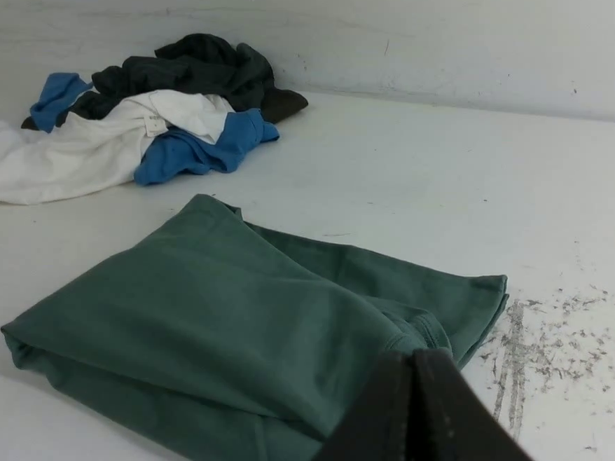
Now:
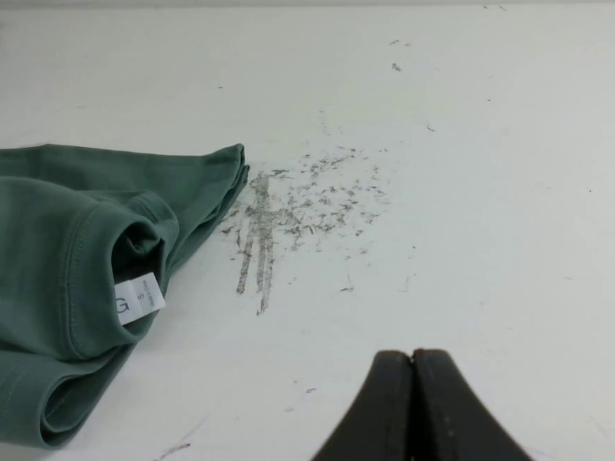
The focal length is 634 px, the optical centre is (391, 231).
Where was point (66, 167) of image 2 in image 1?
[362, 269]
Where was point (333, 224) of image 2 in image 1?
[582, 373]
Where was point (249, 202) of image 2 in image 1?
[505, 330]
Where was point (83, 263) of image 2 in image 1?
hidden
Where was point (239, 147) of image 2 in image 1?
[503, 278]
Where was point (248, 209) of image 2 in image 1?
[504, 337]
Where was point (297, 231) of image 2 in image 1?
[547, 372]
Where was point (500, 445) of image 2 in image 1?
on the gripper
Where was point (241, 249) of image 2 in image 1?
[496, 380]
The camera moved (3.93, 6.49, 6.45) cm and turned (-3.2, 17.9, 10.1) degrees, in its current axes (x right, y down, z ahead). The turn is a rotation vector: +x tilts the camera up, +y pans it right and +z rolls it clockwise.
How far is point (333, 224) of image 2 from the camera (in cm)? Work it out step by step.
Match in image 1: (582, 373)
Lens distortion: small
With the camera's turn undone = (582, 373) rotated by (3.2, -17.9, -10.1) degrees = (396, 314)
Shift in y = 314 - 224 = 90 px
Pixels from centre = 314 - 231 = 83 px
Depth = (focal length * move down - pixels from centre * move ahead) / shift = (634 * 6.49 - 83 * 6.45) / 90 = (4114.66 - 535.35) / 90 = 3579.31 / 90 = 39.8 cm
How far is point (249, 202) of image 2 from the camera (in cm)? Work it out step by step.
Match in image 1: (505, 330)
Lens distortion: small
With the camera's turn undone = (505, 330) rotated by (3.2, -17.9, -10.1) degrees = (318, 289)
Shift in y = 289 - 202 = 87 px
Pixels from centre = 289 - 231 = 58 px
Depth = (focal length * move down - pixels from centre * move ahead) / shift = (634 * 6.49 - 58 * 6.45) / 87 = (4114.66 - 374.1) / 87 = 3740.56 / 87 = 43.0 cm
